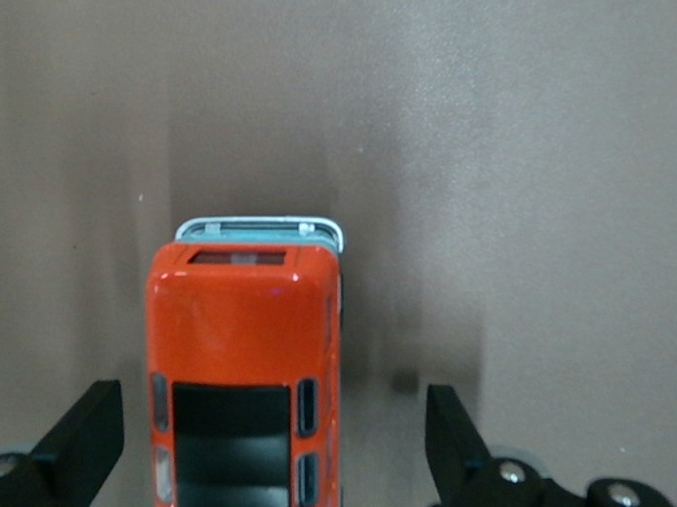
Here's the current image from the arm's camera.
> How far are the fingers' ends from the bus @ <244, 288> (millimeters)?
67 millimeters
